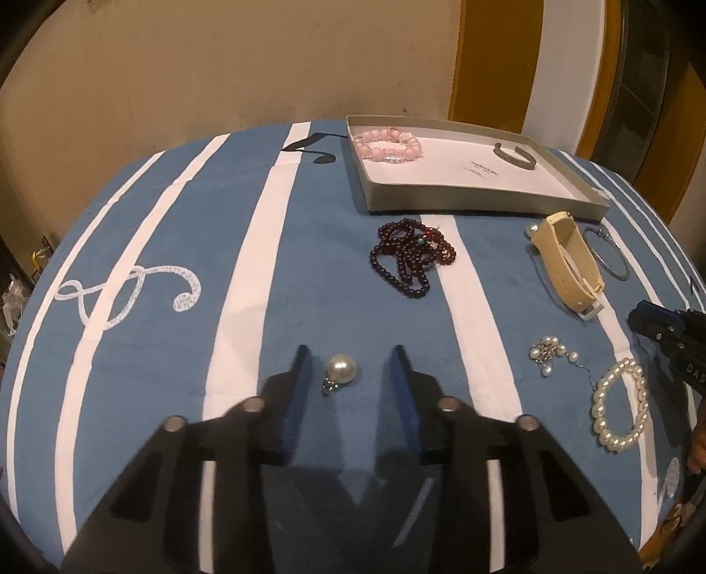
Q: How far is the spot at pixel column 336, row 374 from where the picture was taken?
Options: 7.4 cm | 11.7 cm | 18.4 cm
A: 11.7 cm
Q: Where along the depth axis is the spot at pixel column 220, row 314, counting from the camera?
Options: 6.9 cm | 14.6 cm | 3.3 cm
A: 14.6 cm
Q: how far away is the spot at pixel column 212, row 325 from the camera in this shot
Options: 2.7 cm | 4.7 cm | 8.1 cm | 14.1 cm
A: 14.1 cm
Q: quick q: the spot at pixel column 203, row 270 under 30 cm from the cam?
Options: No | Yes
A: Yes
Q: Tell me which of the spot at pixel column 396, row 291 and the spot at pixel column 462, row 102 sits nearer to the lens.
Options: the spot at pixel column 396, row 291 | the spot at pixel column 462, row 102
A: the spot at pixel column 396, row 291
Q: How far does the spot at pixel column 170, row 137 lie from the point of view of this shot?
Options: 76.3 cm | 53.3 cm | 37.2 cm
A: 37.2 cm
